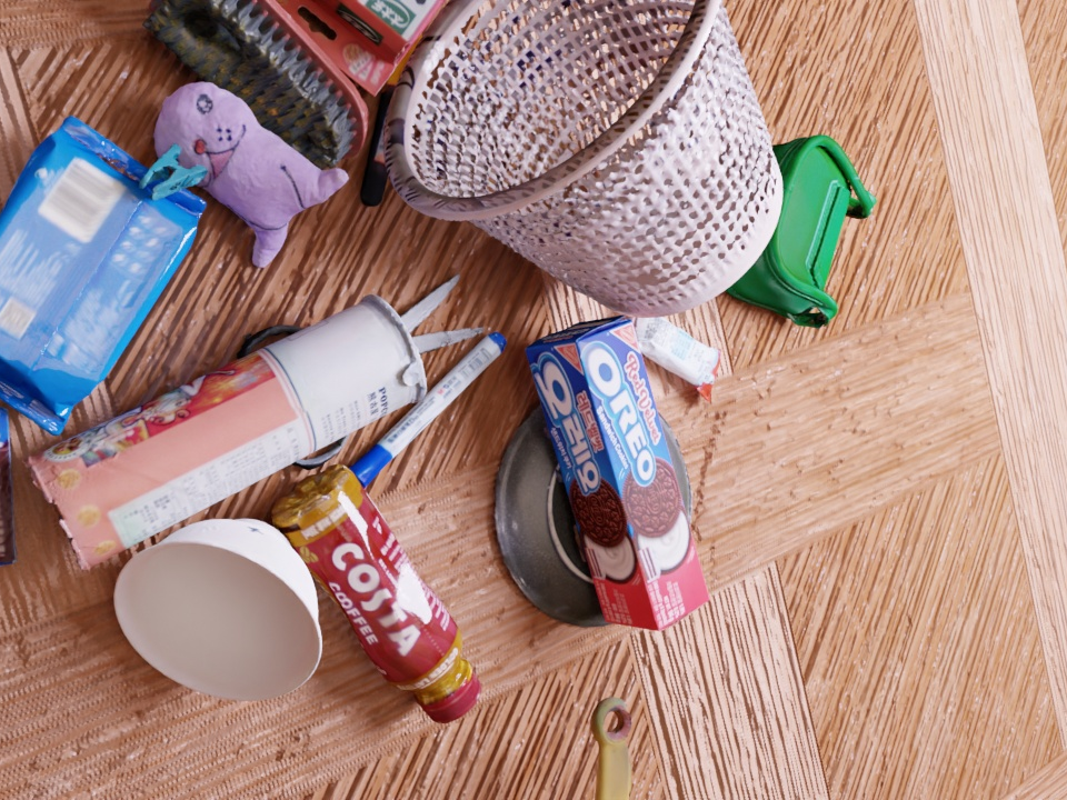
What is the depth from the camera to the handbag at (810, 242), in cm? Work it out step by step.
Edge pixels: (834, 140), (777, 314)
Real size across the view ≈ 14.5 cm
Size in pixels = √((834 − 777)² + (314 − 140)²) = 183 px
Focal length ≈ 1020 px
Distance from the camera = focal length × real size ÷ size in pixels = 1020 × 14.5 ÷ 183 = 80.8 cm
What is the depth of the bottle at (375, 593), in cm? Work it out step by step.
Edge pixels: (302, 480), (467, 713)
Real size across the view ≈ 17.7 cm
Size in pixels = √((467 − 302)² + (713 − 480)²) = 286 px
Distance from the camera = focal length × real size ÷ size in pixels = 1020 × 17.7 ÷ 286 = 63.1 cm
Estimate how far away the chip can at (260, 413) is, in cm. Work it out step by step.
Edge pixels: (43, 494), (443, 296)
Real size across the view ≈ 25.2 cm
Size in pixels = √((443 − 43)² + (494 − 296)²) = 446 px
Distance from the camera = focal length × real size ÷ size in pixels = 1020 × 25.2 ÷ 446 = 57.6 cm
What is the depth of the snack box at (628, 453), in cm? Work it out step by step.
Edge pixels: (578, 324), (664, 628)
Real size across the view ≈ 21.5 cm
Size in pixels = √((664 − 578)² + (628 − 324)²) = 316 px
Distance from the camera = focal length × real size ÷ size in pixels = 1020 × 21.5 ÷ 316 = 69.4 cm
